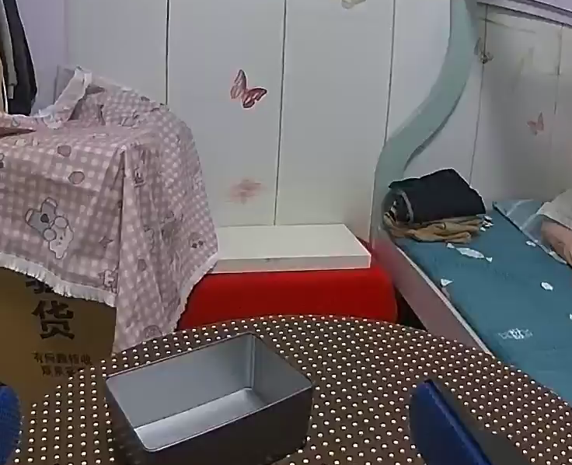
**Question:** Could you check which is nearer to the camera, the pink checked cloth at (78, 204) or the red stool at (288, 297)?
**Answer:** The pink checked cloth

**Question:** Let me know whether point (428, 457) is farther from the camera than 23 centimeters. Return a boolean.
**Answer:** False

